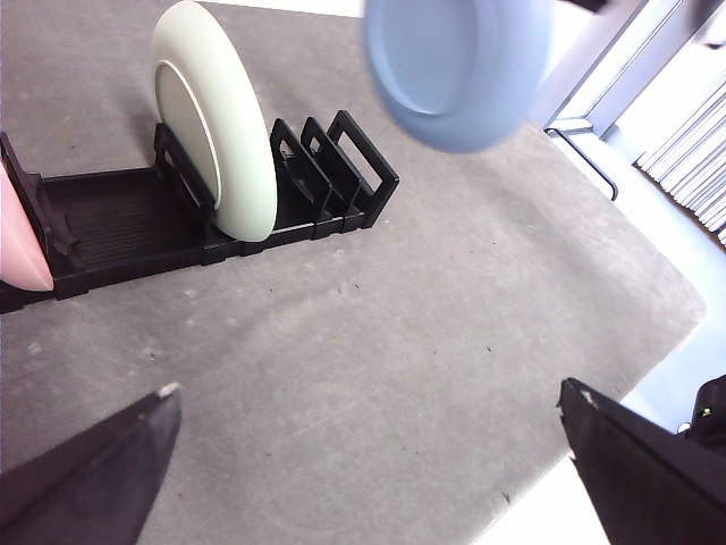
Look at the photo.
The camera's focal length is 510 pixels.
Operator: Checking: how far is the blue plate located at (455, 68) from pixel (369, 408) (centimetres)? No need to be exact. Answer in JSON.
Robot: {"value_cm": 29}
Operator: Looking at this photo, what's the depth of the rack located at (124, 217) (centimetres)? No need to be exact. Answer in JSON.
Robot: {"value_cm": 48}
